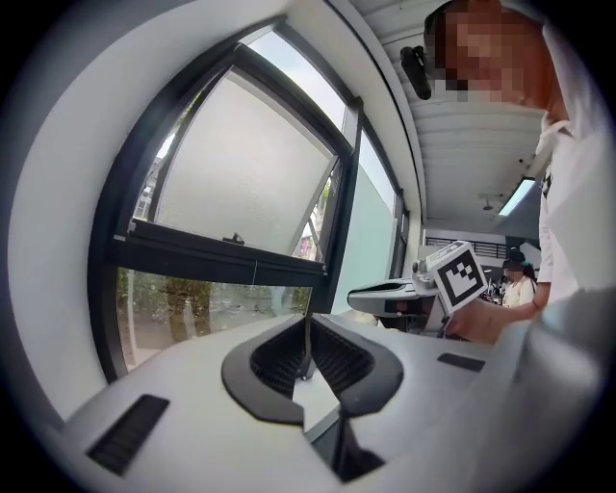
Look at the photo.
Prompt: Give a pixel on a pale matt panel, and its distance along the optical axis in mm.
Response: (244, 172), 636 millimeters

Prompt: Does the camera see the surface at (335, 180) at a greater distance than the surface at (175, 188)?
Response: Yes.

